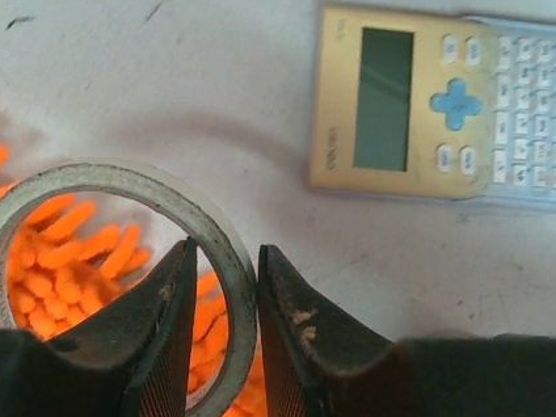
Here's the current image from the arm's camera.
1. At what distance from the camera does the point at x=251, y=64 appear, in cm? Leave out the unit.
22.6
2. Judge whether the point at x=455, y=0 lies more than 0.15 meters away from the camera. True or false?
true
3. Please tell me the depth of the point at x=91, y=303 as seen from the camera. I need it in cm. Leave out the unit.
17.9
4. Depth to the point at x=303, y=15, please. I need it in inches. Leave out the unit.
9.1
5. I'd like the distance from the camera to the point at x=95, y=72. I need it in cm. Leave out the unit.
21.6
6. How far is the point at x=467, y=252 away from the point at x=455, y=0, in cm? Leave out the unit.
11.4
